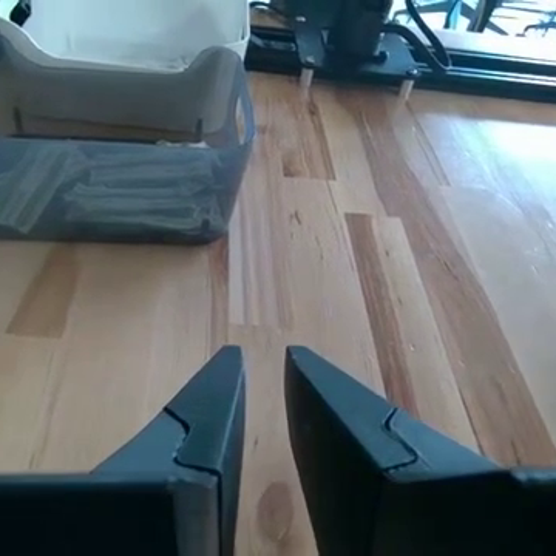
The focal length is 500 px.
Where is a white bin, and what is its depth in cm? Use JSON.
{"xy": [145, 36], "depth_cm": 48.0}
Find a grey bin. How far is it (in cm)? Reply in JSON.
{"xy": [77, 155], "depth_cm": 28.2}
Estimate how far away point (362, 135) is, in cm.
45.4
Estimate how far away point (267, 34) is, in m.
0.540
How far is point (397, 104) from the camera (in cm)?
50.1
